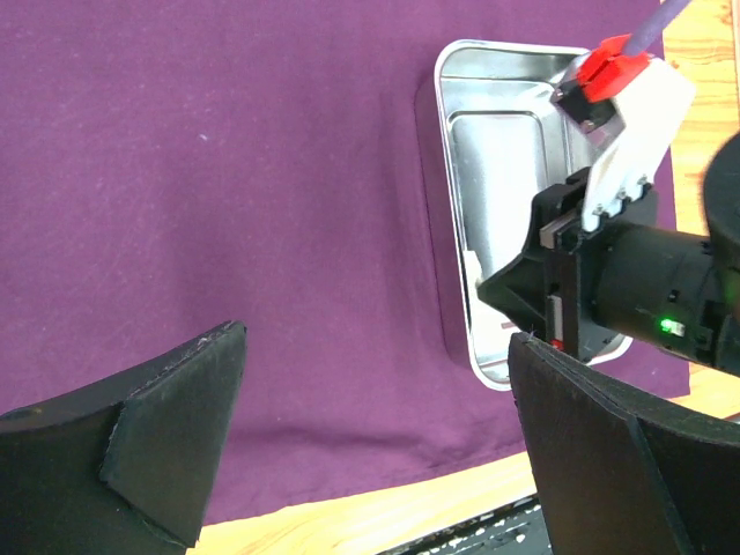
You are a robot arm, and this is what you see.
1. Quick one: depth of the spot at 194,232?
27.7 centimetres
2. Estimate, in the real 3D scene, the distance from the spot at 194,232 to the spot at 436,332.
18.2 centimetres
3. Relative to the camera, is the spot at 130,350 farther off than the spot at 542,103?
nope
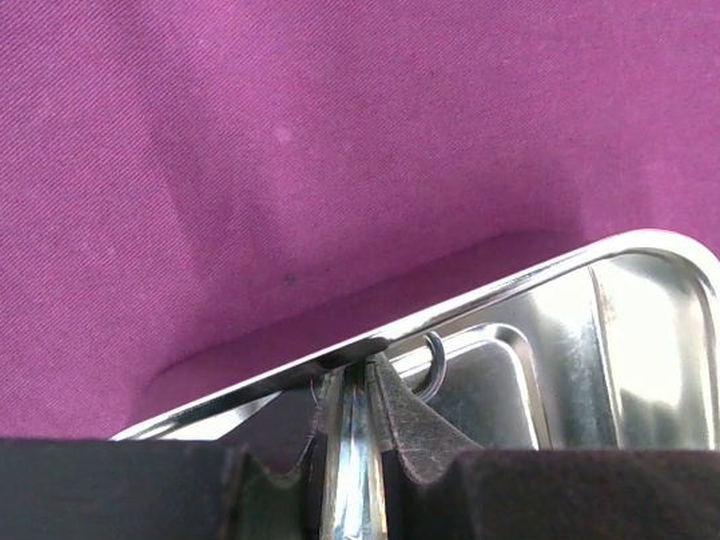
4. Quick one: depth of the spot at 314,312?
14.2 centimetres
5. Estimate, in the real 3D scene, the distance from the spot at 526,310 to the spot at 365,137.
7.1 centimetres
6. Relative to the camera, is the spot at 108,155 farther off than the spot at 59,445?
yep
